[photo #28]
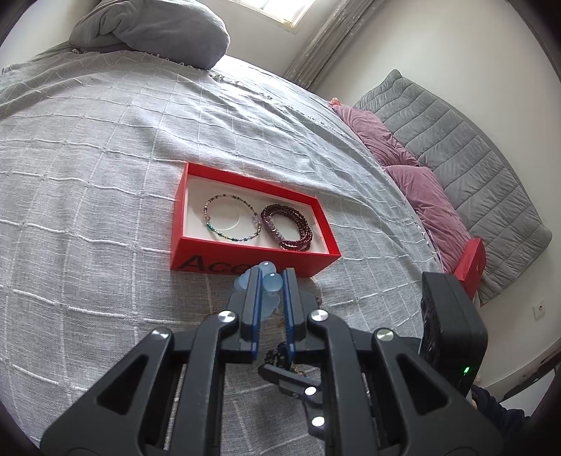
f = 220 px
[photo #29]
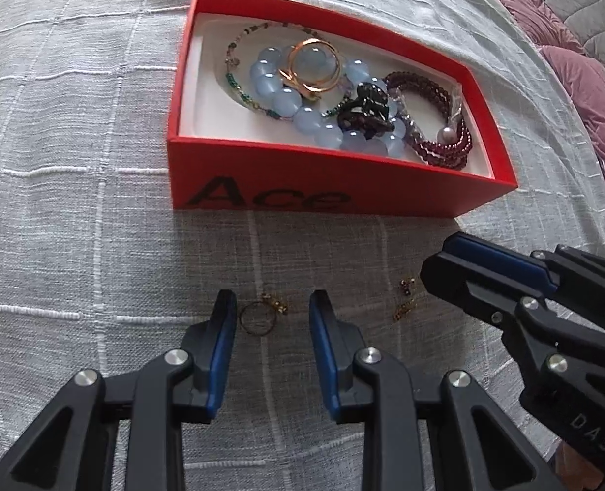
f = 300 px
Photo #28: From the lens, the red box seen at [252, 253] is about 0.184 m away.
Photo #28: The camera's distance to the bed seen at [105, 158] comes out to 0.211 m.
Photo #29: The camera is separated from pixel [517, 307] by 0.083 m.
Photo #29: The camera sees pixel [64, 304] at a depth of 0.099 m.
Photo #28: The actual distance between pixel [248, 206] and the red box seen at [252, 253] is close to 0.067 m.
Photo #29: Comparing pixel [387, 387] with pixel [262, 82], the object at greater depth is pixel [262, 82].
